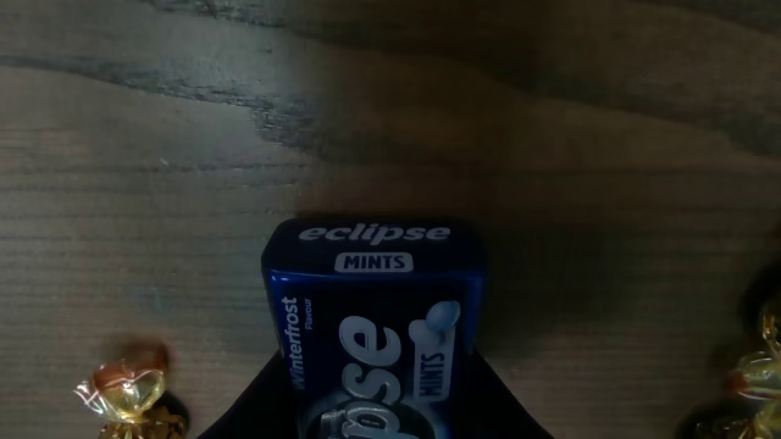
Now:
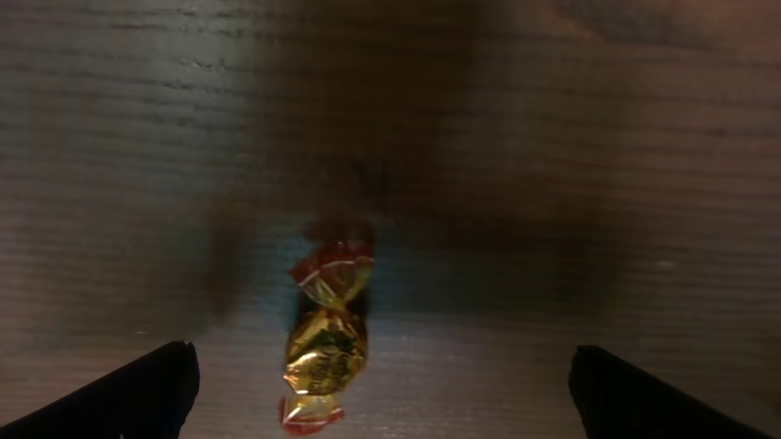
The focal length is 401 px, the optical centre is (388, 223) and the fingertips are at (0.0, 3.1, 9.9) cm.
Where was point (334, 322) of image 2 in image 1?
[122, 437]
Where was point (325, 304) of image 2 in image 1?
[114, 419]
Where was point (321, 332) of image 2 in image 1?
out of view
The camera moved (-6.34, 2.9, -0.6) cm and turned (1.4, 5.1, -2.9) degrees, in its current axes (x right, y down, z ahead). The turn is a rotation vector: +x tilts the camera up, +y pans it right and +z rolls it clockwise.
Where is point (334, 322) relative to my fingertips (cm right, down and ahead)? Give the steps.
Same point in image 1: (122, 437)
Lens distortion: small
With the camera's turn undone = (122, 437) rotated by (-1.4, -5.1, 2.9) degrees = (51, 449)
Shift in x = 51 - 334 = -283 px
Pixels from centre = 51 - 388 = -337 px
Depth = (focal length * move right - pixels from centre * move ahead) / shift = (401 * (-6.34) - (-337) * (-0.6)) / (-283) = (-2542.34 - 202.2) / (-283) = -2744.54 / (-283) = 9.7 cm
Right of the camera = (x - centre x) * depth / focal length = (334 - 388) * 9.7 / 401 = -1.3 cm
Down from the camera = (y - centre y) * depth / focal length = (322 - 223) * 9.7 / 401 = 2.4 cm
Offset = (right, down, depth) - fingertips = (-1.3, 2.4, 9.7) - (0.0, 3.1, 9.9) = (-1.3, -0.7, -0.2) cm
Between the fingers? yes
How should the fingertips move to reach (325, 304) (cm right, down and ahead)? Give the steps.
Same point in image 1: (114, 419)
Lens distortion: small
With the camera's turn undone = (114, 419) rotated by (-1.4, -5.1, 2.9) degrees = (43, 429)
Shift in x = 43 - 325 = -282 px
Pixels from centre = 43 - 388 = -345 px
Depth = (focal length * move right - pixels from centre * move ahead) / shift = (401 * (-6.34) - (-345) * (-0.6)) / (-282) = (-2542.34 - 207) / (-282) = -2749.34 / (-282) = 9.7 cm
Right of the camera = (x - centre x) * depth / focal length = (325 - 388) * 9.7 / 401 = -1.5 cm
Down from the camera = (y - centre y) * depth / focal length = (304 - 223) * 9.7 / 401 = 2.0 cm
Offset = (right, down, depth) - fingertips = (-1.5, 2.0, 9.7) - (0.0, 3.1, 9.9) = (-1.5, -1.1, -0.2) cm
Between the fingers? maybe
